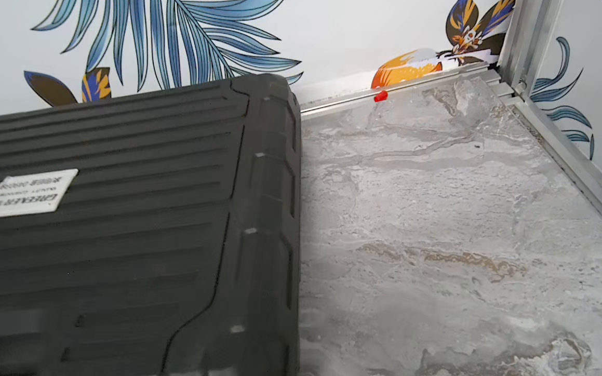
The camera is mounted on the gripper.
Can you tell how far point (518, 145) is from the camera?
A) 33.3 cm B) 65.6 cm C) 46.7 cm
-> A)
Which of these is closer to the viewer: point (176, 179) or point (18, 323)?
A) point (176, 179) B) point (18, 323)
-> B)
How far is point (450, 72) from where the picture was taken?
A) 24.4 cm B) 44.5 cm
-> B)
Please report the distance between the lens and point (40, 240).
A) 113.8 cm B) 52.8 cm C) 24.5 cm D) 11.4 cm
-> C)
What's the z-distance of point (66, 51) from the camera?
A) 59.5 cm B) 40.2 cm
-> B)
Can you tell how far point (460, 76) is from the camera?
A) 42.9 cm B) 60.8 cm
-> A)
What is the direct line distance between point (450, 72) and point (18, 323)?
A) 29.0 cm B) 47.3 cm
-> B)
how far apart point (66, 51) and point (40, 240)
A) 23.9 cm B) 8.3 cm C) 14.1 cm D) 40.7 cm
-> A)
